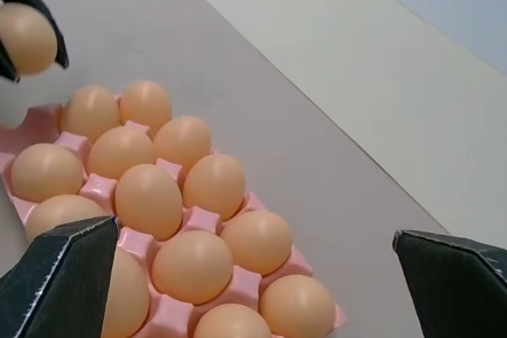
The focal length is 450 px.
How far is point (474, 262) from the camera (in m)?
0.074
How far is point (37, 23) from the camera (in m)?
0.281
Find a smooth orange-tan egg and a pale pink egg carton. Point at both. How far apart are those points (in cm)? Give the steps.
Smooth orange-tan egg: pixel (193, 264), depth ≈ 23.6 cm
Pale pink egg carton: pixel (171, 321), depth ≈ 22.2 cm
Offset in the image plane ≈ 2.8 cm
Depth offset = 23.6 - 22.2 = 1.4 cm
Straight-line distance = √(offset in the image plane² + depth offset²) = √(2.8² + 1.4²) = 3.1 cm
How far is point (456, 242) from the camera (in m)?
0.083
